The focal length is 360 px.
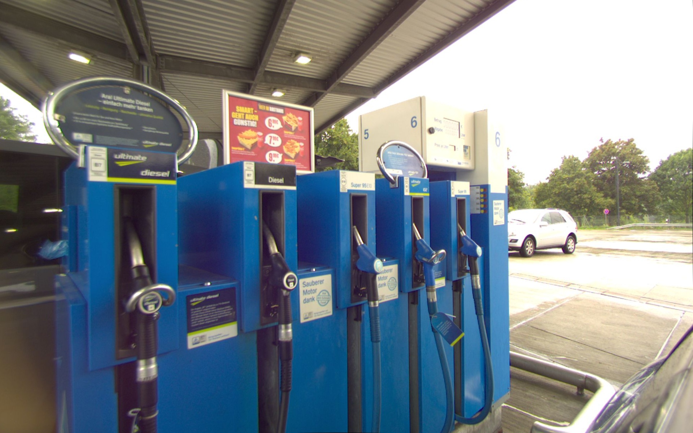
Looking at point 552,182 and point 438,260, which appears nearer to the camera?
point 438,260

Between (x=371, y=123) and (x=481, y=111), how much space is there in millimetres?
682

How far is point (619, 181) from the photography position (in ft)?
161

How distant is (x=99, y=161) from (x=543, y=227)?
14383 mm

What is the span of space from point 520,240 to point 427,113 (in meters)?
12.2

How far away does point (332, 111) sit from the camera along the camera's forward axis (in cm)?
156

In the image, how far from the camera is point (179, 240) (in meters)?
2.24

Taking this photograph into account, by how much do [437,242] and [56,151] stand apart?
18241 millimetres

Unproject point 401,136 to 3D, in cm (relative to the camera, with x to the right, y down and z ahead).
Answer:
(33, -40, 199)

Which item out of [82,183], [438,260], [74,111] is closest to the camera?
[82,183]

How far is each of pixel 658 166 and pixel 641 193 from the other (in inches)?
324

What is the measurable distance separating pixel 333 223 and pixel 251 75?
887 millimetres

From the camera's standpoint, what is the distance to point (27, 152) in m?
1.90

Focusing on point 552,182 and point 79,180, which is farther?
point 552,182

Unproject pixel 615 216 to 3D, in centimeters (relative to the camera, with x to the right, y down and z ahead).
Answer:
(3993, 63, 5237)

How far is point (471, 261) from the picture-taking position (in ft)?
36.7

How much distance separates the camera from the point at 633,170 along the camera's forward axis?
48427mm

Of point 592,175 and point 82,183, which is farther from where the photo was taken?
point 592,175

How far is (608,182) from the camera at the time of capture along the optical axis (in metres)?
55.9

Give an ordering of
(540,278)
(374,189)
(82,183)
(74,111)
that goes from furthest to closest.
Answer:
(74,111) > (540,278) > (82,183) > (374,189)

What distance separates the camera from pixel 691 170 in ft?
155

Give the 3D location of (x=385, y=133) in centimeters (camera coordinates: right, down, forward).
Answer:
(25, -44, 208)

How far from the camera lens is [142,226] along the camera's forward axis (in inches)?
55.2
